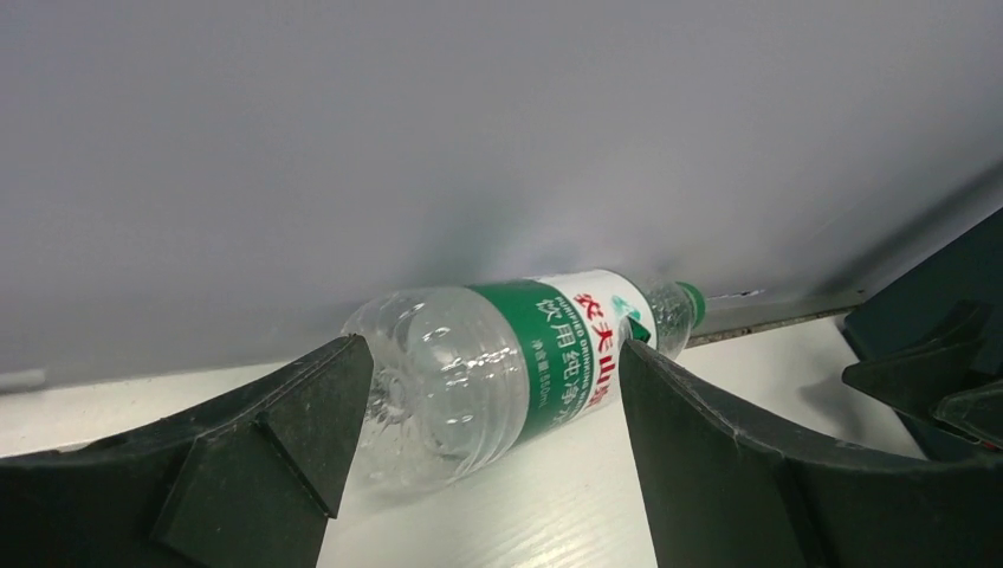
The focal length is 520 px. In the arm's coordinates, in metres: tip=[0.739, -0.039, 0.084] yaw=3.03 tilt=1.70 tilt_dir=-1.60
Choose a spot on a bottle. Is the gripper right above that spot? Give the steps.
Bottle: at (496, 354)
Going straight down, the gripper lands at: (459, 383)
Error right in the picture ≈ 0.009 m
Error up in the picture ≈ 0.012 m
Picture right, in the arm's axes = (cos(yaw), sin(yaw)) = (cos(3.03), sin(3.03)) = (-0.994, 0.111)
Picture up, in the arm's axes = (-sin(yaw), cos(yaw)) = (-0.111, -0.994)
Move = error right × picture right + error up × picture up = 0.009 × (-0.994, 0.111) + 0.012 × (-0.111, -0.994) = (-0.010, -0.011) m
Target = tip + move = (0.739, -0.039) + (-0.010, -0.011) = (0.729, -0.050) m
Distance to move = √((-0.010)² + (-0.011)²) = 0.015 m
Lined up (within 0.02 m)? 0.015 < 0.02, so yes
